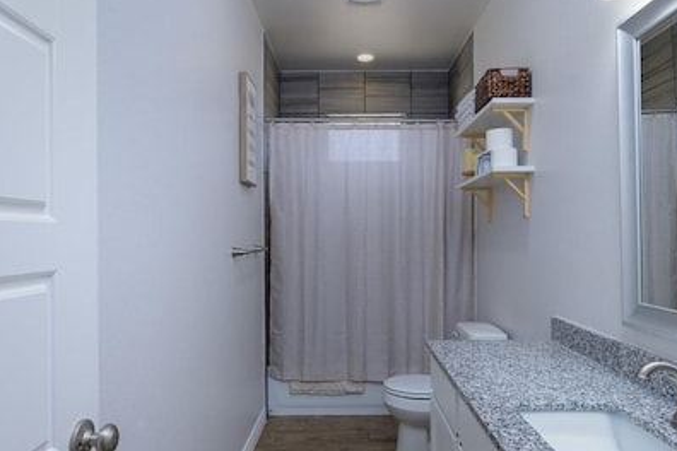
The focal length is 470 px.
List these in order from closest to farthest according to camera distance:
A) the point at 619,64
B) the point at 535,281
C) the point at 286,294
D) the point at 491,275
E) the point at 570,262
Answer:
the point at 619,64
the point at 570,262
the point at 535,281
the point at 491,275
the point at 286,294

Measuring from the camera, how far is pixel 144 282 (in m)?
1.24

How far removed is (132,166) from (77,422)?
25.4 inches

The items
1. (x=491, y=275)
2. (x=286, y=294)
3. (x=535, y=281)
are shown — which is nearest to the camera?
(x=535, y=281)

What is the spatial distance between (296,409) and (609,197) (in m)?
2.42

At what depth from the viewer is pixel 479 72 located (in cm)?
288

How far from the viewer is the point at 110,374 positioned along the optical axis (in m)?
1.06

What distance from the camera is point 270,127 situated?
3.19 m

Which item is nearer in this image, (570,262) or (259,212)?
(570,262)

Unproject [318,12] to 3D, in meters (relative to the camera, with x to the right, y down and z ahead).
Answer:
(-0.11, -1.22, 2.77)

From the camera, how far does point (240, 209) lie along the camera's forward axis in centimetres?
237

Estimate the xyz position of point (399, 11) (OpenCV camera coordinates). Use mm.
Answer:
(347, -1217, 2732)

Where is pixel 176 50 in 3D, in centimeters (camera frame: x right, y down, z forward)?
(-50, -55, 150)

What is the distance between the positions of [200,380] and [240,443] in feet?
2.71

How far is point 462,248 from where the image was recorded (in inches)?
123

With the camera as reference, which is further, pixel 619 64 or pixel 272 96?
pixel 272 96

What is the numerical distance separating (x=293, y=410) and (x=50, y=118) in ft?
9.19

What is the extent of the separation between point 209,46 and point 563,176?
1.43 m

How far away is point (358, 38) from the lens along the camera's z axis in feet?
10.2

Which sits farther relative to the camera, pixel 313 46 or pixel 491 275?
pixel 313 46

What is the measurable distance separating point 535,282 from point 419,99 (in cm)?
207

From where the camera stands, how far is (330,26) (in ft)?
9.66

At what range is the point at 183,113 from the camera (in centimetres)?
157
